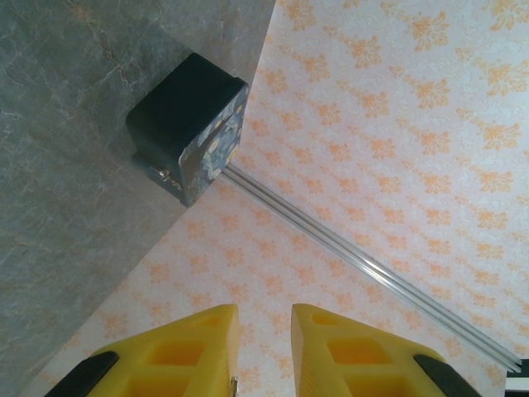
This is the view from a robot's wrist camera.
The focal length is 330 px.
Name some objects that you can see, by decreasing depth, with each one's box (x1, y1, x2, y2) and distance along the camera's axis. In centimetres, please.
1. silver metal rail: [223, 165, 522, 372], 90.1 cm
2. dark green box: [126, 53, 249, 207], 33.9 cm

